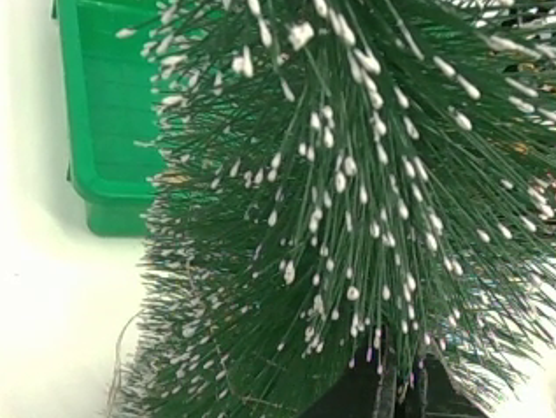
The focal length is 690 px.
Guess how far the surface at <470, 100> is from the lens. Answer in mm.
~116 mm
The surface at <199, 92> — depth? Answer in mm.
~144 mm
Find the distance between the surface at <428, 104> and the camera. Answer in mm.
~115 mm
